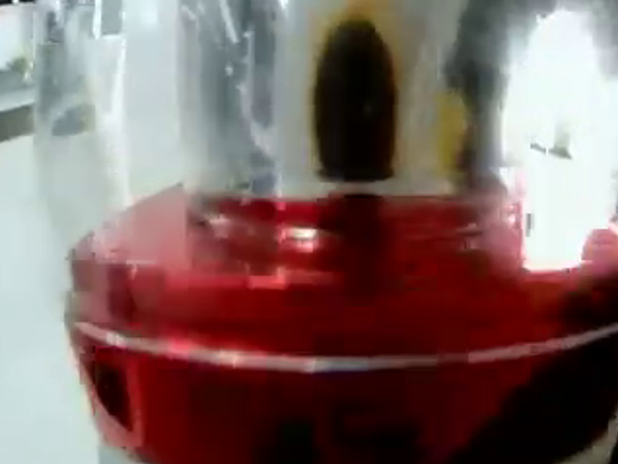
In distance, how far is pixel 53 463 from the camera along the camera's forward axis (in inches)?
5.84

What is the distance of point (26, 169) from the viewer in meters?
0.562

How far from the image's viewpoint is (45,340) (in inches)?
8.90

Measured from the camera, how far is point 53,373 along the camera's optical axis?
20.1 centimetres

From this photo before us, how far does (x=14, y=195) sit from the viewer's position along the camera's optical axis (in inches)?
18.18

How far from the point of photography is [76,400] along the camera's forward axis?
0.612 ft

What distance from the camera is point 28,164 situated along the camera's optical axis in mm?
596

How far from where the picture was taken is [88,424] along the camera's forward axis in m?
0.174

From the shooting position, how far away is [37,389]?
189 mm

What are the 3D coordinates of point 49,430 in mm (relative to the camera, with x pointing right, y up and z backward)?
(-140, -101, -166)
